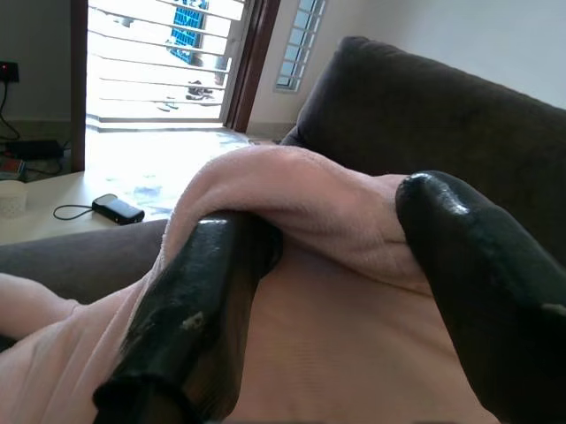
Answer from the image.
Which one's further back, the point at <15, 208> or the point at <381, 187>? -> point at <15, 208>
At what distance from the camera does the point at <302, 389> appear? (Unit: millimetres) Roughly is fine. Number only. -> 95
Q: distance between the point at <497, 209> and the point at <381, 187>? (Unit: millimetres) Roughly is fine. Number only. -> 32
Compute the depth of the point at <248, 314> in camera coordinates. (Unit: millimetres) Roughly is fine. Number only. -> 72
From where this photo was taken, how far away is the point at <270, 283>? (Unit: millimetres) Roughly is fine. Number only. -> 96
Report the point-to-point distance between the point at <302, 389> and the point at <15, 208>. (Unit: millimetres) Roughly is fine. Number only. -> 1043
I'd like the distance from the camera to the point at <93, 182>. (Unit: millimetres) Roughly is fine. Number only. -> 1156
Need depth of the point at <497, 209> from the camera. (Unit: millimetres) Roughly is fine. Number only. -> 72
